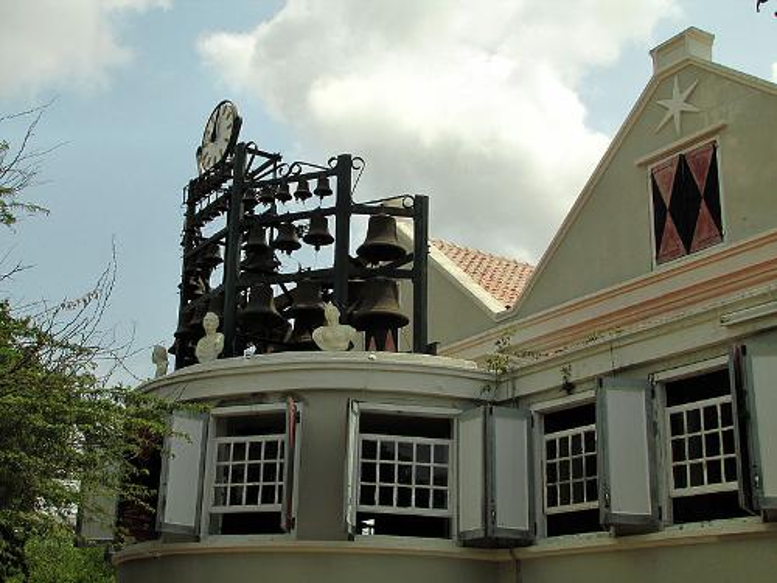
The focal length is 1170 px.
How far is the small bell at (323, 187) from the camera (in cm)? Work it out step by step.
Edges: (323, 175), (323, 198)
True size ≈ 31.8 cm
Apparent size = 198 − 175 = 23 px
Distance = focal length × true size / apparent size = 1170 × 31.8 / 23 = 1617.7 cm
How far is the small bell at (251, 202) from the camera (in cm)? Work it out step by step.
Edges: (249, 188), (251, 212)
True size ≈ 33.8 cm
Apparent size = √((251 − 249)² + (212 − 188)²) = 24 px
Distance = focal length × true size / apparent size = 1170 × 33.8 / 24 = 1647.8 cm
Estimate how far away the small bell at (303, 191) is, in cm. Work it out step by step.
Edges: (302, 179), (302, 200)
True size ≈ 30.4 cm
Apparent size = 200 − 179 = 21 px
Distance = focal length × true size / apparent size = 1170 × 30.4 / 21 = 1693.7 cm
